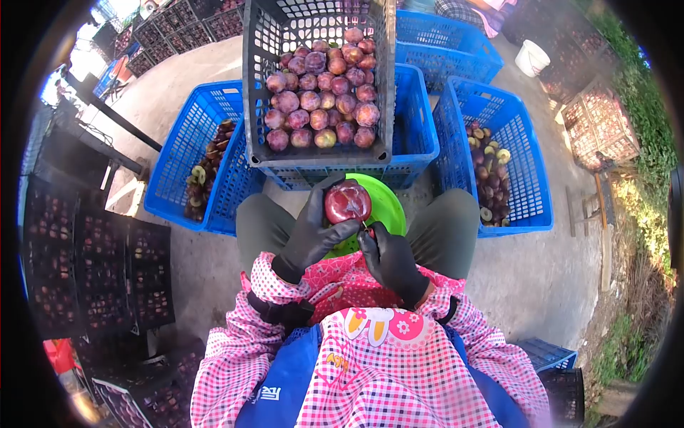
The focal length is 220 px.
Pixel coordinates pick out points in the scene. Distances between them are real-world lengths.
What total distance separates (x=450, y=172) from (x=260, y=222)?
1.970 ft

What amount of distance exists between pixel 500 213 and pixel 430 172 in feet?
1.115

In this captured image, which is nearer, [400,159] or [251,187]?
[400,159]

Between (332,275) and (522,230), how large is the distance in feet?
1.812

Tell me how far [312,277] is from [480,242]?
0.720 m

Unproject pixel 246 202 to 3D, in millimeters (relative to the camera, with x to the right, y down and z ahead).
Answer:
(-250, -41, 476)

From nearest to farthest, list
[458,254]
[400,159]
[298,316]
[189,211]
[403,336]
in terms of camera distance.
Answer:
[403,336] → [298,316] → [458,254] → [400,159] → [189,211]

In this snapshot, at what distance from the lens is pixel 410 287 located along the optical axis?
1.021ft

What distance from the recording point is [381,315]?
0.905ft

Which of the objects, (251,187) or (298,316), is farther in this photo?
(251,187)

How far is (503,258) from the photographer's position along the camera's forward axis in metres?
0.785

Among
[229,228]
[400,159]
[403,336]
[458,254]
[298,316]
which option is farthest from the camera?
[229,228]

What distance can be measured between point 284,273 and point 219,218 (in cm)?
40.0

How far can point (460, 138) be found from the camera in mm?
565

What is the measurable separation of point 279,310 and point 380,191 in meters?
0.405

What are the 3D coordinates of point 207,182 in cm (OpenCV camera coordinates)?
(-59.7, -15.3, 75.2)

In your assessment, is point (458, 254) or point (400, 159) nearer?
point (458, 254)

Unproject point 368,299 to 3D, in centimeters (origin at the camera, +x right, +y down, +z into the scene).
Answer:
(2.8, 13.9, 36.2)

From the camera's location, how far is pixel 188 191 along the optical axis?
0.737 m

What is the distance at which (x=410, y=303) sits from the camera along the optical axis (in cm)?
32.5

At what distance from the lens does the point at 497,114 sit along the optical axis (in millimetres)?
710

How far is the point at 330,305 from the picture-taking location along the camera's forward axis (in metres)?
0.387

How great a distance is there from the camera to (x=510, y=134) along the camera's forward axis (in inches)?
26.96
